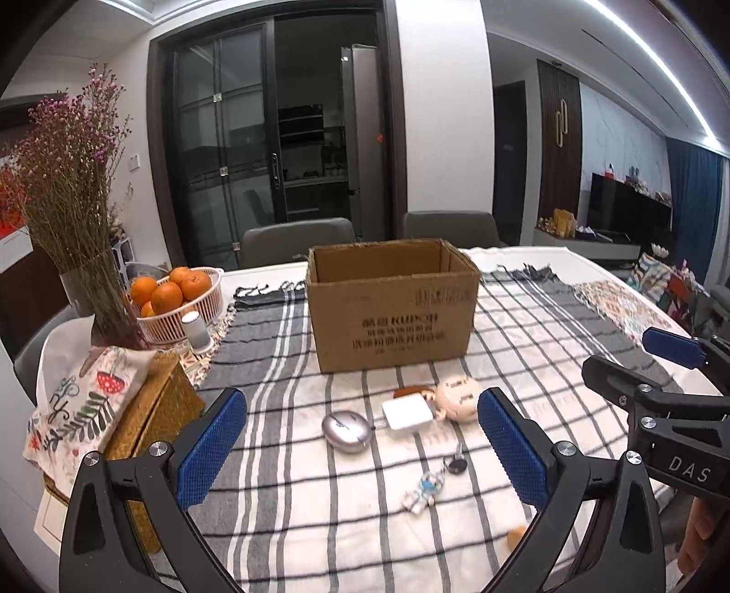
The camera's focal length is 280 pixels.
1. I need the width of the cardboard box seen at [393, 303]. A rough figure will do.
224mm
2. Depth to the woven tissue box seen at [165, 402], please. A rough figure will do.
261mm
